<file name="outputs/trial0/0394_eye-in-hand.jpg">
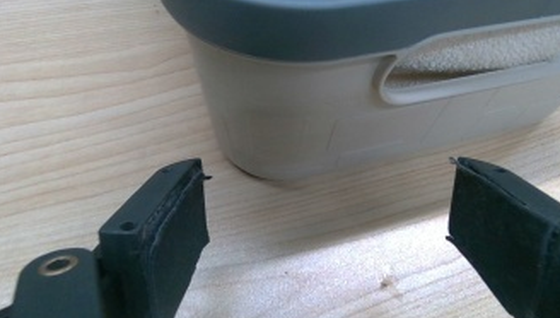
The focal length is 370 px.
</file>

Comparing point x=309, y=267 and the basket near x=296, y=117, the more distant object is point x=309, y=267.
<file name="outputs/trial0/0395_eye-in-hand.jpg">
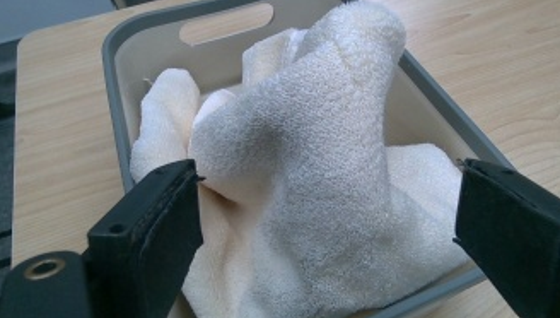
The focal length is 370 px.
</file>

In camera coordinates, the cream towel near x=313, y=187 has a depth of 14cm.
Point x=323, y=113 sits 13cm from the camera.
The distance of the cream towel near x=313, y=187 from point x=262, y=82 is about 5cm.
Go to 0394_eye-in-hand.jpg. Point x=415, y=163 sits 17cm from the camera.
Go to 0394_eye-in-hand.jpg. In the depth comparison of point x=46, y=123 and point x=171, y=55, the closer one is point x=46, y=123.
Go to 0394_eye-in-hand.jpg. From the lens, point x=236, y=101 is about 11cm away.
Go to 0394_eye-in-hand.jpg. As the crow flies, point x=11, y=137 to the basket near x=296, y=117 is 13cm.
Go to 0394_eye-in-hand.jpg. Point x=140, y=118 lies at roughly 17cm from the camera.
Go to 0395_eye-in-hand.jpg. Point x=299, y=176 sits 14cm from the camera.
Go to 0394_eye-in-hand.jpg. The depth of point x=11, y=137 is 16cm.
